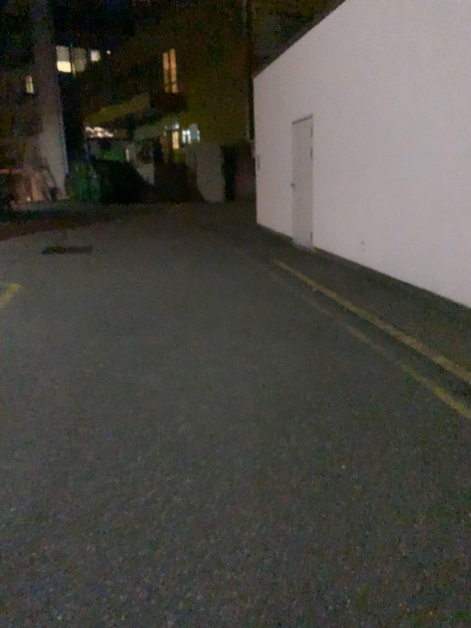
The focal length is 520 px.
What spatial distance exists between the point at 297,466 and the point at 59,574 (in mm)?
1156

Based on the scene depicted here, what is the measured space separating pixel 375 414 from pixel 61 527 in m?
1.81

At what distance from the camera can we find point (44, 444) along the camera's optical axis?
2.78 metres

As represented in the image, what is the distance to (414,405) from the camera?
3.19 metres

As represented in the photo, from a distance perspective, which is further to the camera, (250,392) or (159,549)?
(250,392)

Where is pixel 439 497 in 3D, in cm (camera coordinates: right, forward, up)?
(90, 230, -84)

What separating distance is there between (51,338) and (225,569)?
3098mm

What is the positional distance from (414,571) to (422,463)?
0.76 m

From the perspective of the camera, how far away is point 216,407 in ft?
10.4

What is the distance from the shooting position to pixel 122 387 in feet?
11.4

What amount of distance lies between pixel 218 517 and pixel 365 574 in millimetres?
618

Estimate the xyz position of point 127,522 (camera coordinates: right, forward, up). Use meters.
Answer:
(-0.44, 2.14, -0.88)

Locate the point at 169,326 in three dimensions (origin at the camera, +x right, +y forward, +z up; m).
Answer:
(-0.59, 4.75, -0.17)

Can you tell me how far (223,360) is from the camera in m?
3.93

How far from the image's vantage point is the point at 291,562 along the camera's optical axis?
1918 millimetres

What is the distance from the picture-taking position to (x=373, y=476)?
2.45m

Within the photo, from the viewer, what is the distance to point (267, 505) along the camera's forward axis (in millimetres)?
2240

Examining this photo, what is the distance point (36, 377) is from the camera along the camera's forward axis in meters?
3.68

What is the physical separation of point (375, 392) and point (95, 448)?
5.77 feet
